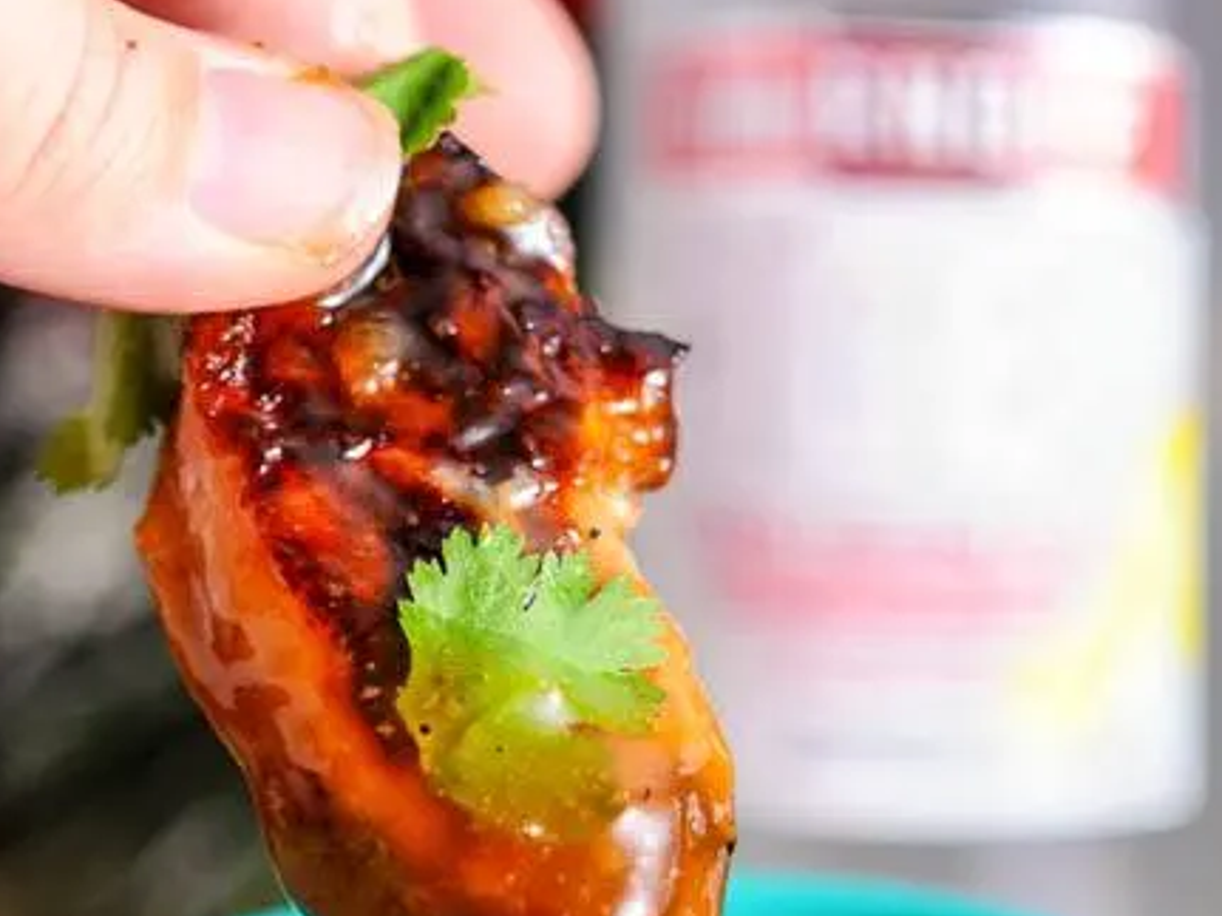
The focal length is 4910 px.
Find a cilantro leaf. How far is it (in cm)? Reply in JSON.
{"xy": [525, 676], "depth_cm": 39.0}
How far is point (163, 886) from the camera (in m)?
0.763
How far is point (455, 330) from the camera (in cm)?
40.7
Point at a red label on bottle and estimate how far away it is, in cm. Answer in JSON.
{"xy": [925, 106], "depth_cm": 63.2}
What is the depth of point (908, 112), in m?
0.633
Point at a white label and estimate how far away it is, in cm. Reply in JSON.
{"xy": [937, 423], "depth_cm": 64.9}
